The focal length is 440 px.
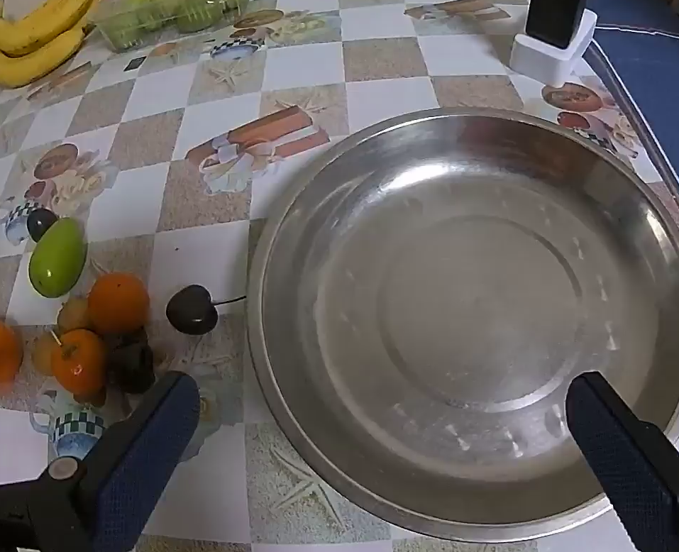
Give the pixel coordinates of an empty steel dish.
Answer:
(477,323)

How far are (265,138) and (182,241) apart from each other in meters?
0.095

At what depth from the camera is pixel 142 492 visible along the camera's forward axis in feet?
0.254

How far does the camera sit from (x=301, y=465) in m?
0.198

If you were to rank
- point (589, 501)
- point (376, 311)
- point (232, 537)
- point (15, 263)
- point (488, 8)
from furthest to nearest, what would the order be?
point (488, 8)
point (15, 263)
point (376, 311)
point (232, 537)
point (589, 501)

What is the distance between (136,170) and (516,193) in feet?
0.897

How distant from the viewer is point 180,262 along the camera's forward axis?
0.260m

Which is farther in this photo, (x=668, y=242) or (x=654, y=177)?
(x=654, y=177)

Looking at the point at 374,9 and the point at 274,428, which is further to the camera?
the point at 374,9

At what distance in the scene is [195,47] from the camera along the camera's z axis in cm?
37.1

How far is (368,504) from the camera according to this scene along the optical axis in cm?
15.6

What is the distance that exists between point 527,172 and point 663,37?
1.040 ft

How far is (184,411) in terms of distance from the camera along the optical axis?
0.100 m

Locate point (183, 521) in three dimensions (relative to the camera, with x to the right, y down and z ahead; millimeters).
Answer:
(-82, 126, 188)

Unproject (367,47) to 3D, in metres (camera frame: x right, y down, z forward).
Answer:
(0.021, -0.196, 0.338)

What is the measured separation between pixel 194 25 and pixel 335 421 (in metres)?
0.406

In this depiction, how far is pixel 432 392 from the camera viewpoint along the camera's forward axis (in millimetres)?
207

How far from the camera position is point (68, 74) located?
401 mm
